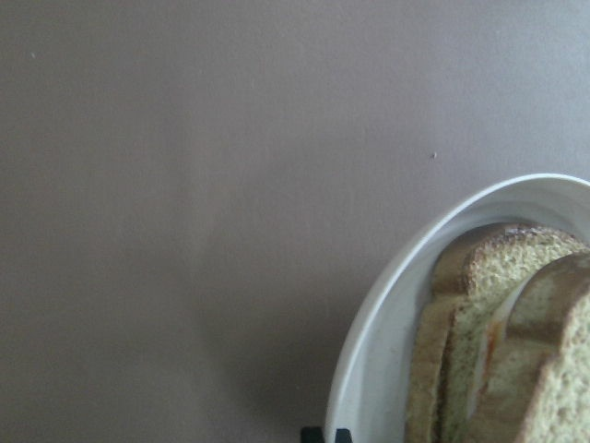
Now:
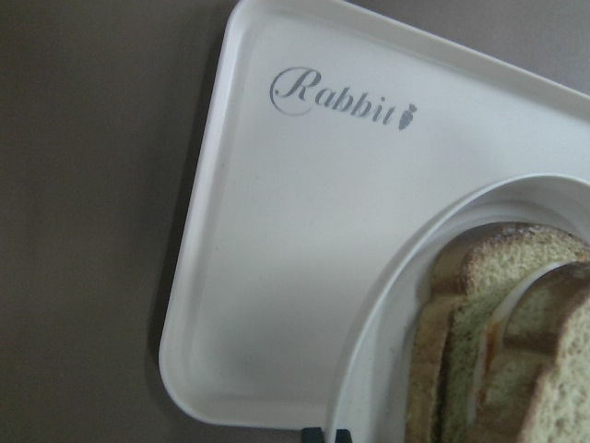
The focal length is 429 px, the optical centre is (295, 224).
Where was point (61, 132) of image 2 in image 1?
out of view
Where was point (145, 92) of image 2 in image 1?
out of view
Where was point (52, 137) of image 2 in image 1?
out of view
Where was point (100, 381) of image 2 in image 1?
out of view
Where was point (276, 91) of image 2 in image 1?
out of view
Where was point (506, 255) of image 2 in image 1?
moved
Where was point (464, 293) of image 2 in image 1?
moved
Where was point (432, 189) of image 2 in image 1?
out of view
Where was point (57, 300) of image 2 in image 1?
out of view
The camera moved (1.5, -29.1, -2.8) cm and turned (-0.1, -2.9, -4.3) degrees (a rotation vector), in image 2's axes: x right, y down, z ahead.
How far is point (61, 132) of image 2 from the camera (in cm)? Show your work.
Same point in image 1: out of view, so can't triangulate
Depth ≈ 20.4 cm
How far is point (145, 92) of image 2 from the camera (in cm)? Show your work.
Same point in image 1: out of view, so can't triangulate
Depth ≈ 21.5 cm
